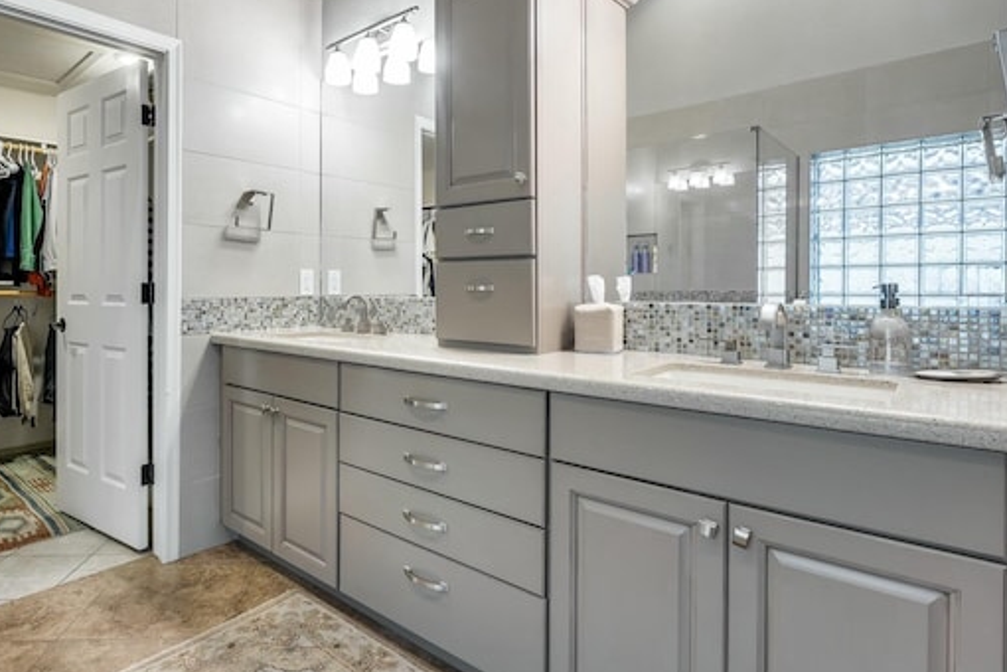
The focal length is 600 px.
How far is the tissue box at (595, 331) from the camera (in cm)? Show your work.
Edge pixels: (572, 327), (624, 327)
True span ≈ 15.2 cm
Span in pixels = 624 - 572 = 52 px
Distance from the camera = focal length * true span / span in pixels = 600 * 15.2 / 52 = 175.4 cm
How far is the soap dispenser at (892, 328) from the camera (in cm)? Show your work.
Edge pixels: (889, 283), (889, 373)
True span ≈ 20.8 cm
Span in pixels = 373 - 283 = 90 px
Distance from the camera = focal length * true span / span in pixels = 600 * 20.8 / 90 = 138.7 cm
